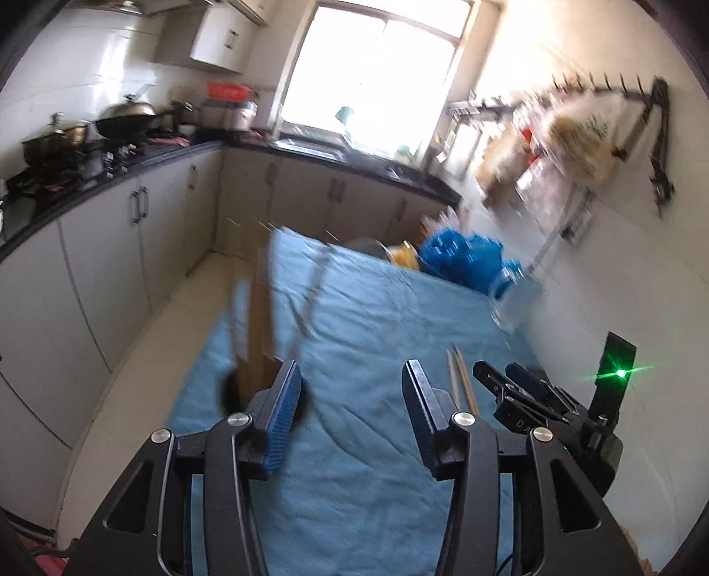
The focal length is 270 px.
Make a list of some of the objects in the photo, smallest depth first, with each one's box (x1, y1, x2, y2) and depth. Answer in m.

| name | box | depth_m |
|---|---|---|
| clear glass pitcher | [490, 268, 544, 333] | 0.604 |
| clear plastic bag | [517, 156, 572, 234] | 0.675 |
| blue plastic bag | [419, 229, 521, 295] | 0.848 |
| yellow object | [388, 241, 420, 271] | 1.007 |
| rice cooker | [201, 100, 258, 132] | 1.165 |

